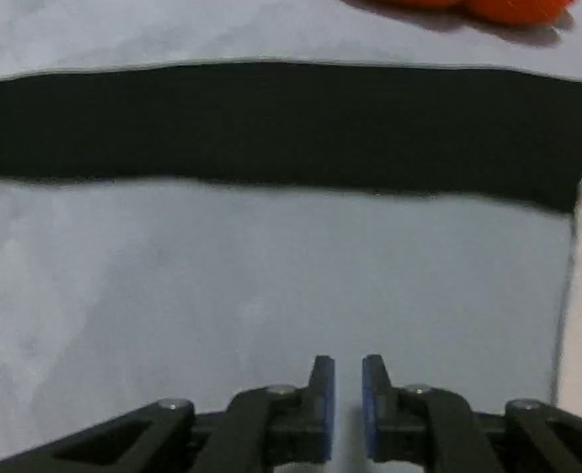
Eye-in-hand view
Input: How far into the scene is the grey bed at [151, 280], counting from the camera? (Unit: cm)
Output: 21.3 cm
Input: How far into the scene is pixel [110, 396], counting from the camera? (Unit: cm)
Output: 17.6 cm
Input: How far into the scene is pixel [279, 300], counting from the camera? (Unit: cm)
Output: 21.2 cm
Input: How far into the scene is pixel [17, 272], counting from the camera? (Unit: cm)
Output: 20.9 cm
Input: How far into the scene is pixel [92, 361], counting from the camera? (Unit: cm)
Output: 18.5 cm
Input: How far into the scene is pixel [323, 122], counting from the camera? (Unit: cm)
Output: 29.5 cm
